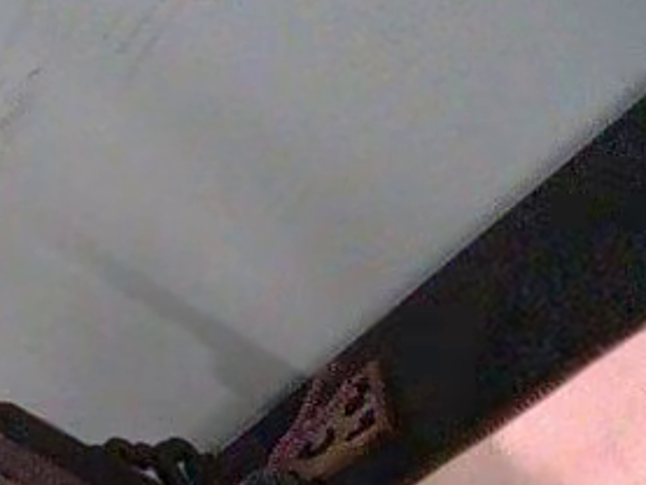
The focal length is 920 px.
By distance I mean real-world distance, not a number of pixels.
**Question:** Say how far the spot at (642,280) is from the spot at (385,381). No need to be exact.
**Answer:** 10 cm

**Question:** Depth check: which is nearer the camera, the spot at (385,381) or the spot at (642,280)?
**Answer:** the spot at (642,280)

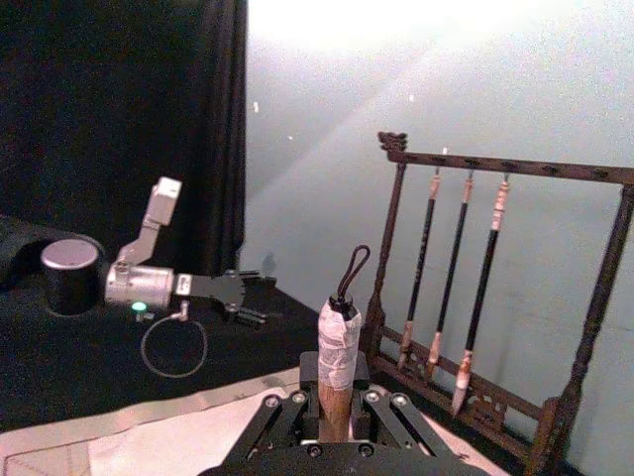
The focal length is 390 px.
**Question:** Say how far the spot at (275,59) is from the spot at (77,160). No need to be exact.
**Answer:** 53 cm

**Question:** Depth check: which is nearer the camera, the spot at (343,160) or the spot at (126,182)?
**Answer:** the spot at (343,160)

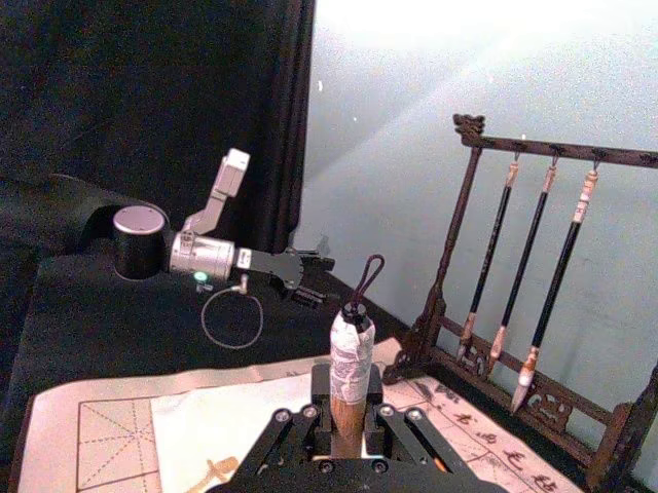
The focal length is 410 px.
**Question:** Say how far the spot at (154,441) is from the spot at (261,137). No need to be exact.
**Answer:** 86 cm

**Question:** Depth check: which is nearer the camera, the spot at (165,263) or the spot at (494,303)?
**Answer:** the spot at (165,263)

